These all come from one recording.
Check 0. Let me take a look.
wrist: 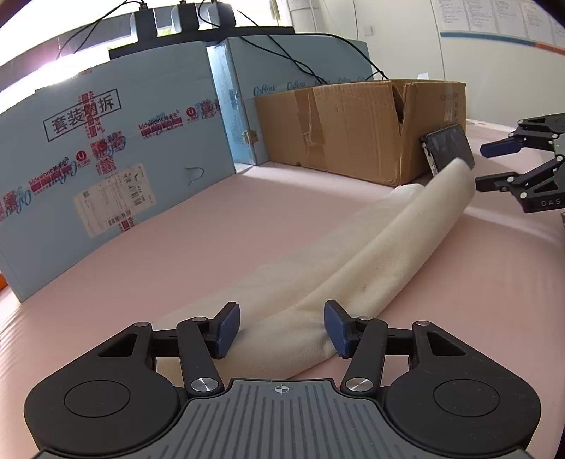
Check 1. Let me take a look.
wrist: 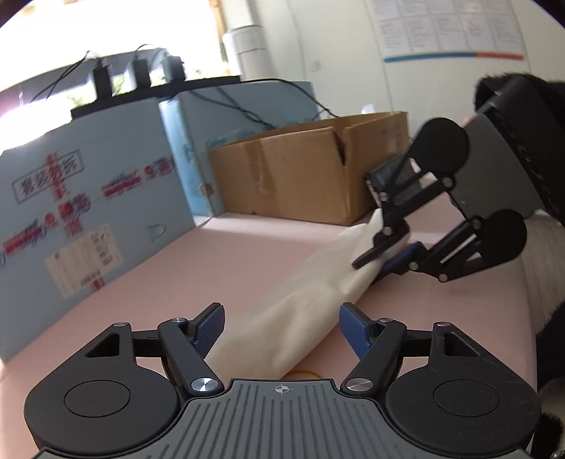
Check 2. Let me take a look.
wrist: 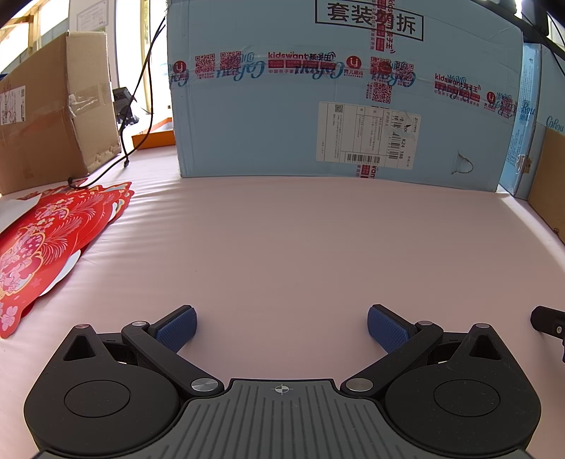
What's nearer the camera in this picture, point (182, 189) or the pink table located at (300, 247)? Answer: pink table located at (300, 247)
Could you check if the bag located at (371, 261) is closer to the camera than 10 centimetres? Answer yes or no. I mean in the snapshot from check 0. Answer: No.
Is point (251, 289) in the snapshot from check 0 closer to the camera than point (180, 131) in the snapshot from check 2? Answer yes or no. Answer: Yes.
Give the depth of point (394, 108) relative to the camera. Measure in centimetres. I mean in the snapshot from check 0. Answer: 25.4
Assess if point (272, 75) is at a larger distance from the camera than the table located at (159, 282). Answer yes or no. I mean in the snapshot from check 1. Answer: Yes.
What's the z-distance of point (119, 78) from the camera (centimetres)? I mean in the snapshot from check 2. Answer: 123.9
